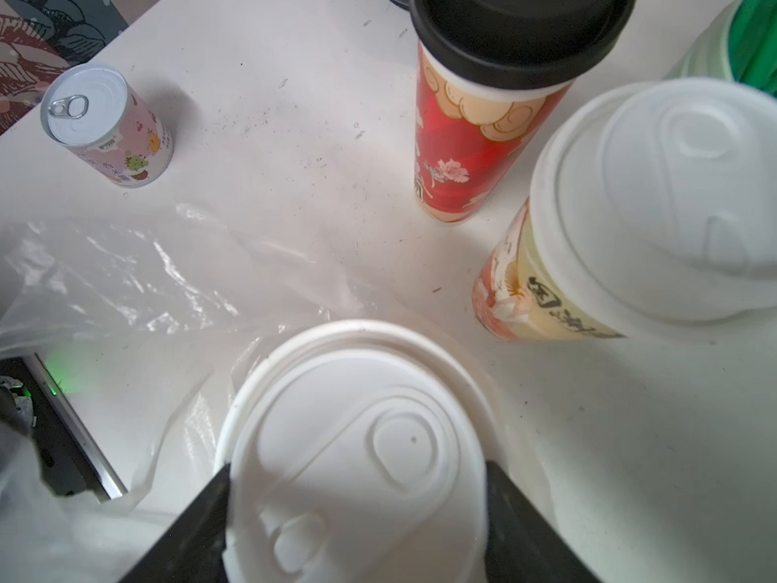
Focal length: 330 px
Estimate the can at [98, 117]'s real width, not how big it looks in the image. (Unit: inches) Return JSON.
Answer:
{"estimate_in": 2.7}
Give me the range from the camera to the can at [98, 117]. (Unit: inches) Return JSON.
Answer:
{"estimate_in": 10.6}
